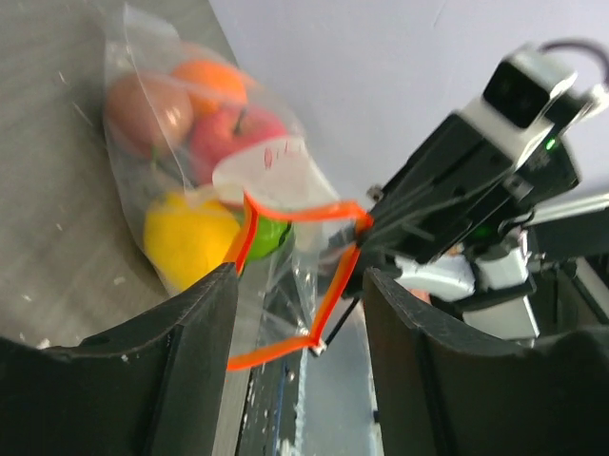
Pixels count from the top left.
From this vantage point, how far off is the point at (x=210, y=414)? Give it in mm.
110 mm.

Distance of the point at (x=442, y=406) from the lens? Give it in mm.
66 mm.

Farther one, the point at (x=67, y=94) or the point at (x=229, y=307)?
The point at (x=67, y=94).

In three-dimensional space, how far apart are the point at (x=572, y=117) and the point at (x=442, y=406)? Give it in mm.
250 mm.

